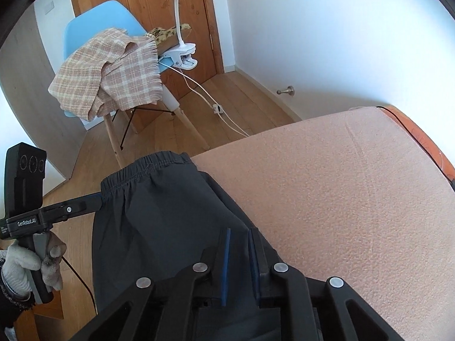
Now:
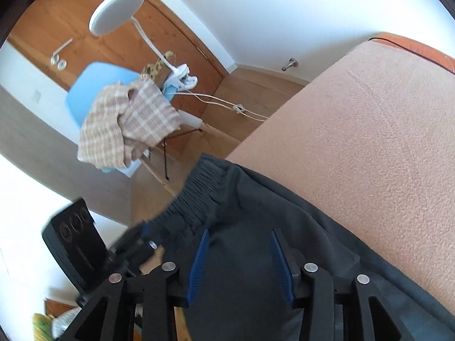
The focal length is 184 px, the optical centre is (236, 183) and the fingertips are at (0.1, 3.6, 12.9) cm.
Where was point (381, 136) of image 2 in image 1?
[357, 201]
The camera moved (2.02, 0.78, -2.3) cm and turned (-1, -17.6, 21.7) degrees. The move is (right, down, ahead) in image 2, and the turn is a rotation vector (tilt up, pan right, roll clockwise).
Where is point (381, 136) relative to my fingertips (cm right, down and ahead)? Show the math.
Match in image 1: (357, 201)
Lens distortion: too large to triangulate
Estimated depth ≈ 14.2 cm
Right of the camera ≈ 15.2 cm
Down from the camera ≈ -4.8 cm
Offset = (right, down, depth) − fingertips = (15.2, -4.8, 14.2) − (0.1, 3.6, 12.9) = (15.1, -8.4, 1.3) cm
Between the fingers? no
